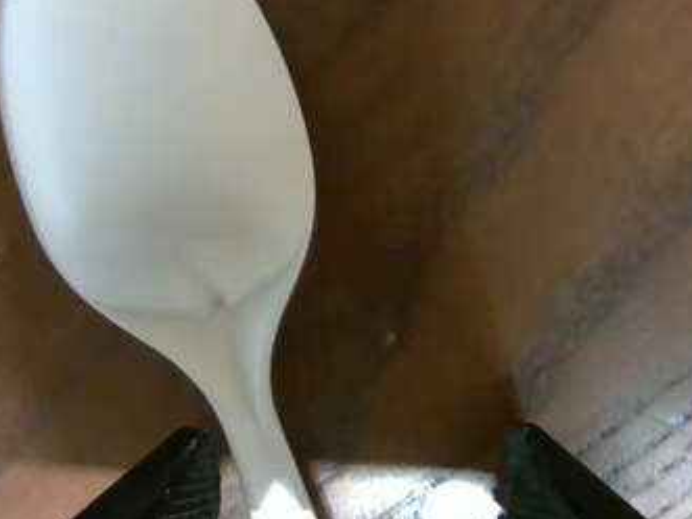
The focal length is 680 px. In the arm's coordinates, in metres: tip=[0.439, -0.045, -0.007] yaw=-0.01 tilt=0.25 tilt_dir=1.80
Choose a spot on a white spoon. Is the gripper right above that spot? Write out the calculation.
White spoon: at (155, 132)
Where the gripper would land: (348, 461)
Offset right in the picture ≈ -0.024 m
Offset up in the picture ≈ 0.048 m
Picture right, in the arm's axes = (cos(yaw), sin(yaw)) = (cos(-0.01), sin(-0.01)) = (1.000, -0.010)
Picture up, in the arm's axes = (-sin(yaw), cos(yaw)) = (0.010, 1.000)
Move = offset right · picture right + offset up · picture up = -0.024 · (1.000, -0.010) + 0.048 · (0.010, 1.000) = (-0.024, 0.048) m
Target = tip + move = (0.439, -0.045) + (-0.024, 0.048) = (0.415, 0.003) m
Length of the move = √((-0.024)² + 0.048²) = 0.054 m
Lined up (within 0.02 m)? 0.054 ≥ 0.02, so no
